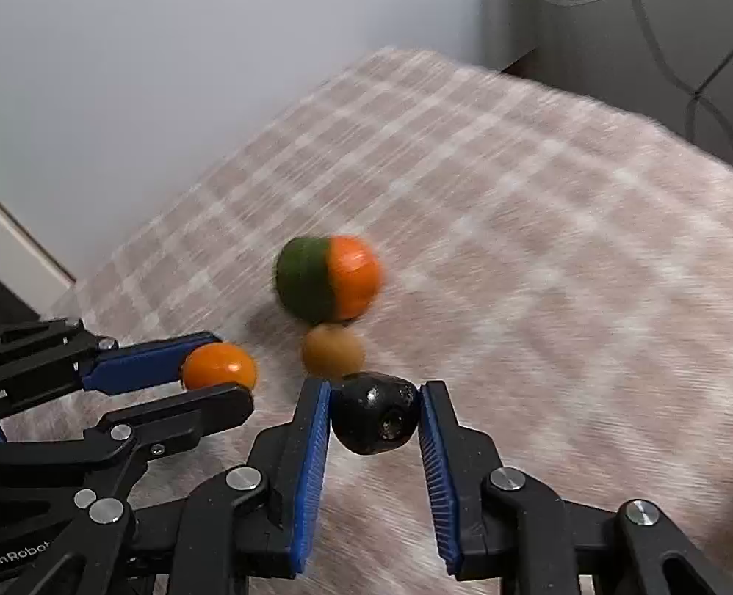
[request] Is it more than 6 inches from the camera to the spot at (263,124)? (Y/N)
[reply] Y
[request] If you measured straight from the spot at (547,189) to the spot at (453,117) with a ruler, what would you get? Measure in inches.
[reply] Roughly 3.6 inches.
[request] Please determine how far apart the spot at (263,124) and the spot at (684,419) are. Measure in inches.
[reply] They're about 14.4 inches apart.
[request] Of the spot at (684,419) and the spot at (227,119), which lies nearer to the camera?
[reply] The spot at (684,419) is in front.
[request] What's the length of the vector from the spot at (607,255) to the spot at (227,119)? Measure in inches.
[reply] About 11.9 inches, straight-line.
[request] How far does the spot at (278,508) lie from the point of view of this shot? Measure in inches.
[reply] Maybe 3.0 inches.
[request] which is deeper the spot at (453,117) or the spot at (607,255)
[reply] The spot at (453,117) is further.
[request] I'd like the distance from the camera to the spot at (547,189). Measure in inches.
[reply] Somewhere near 8.5 inches.
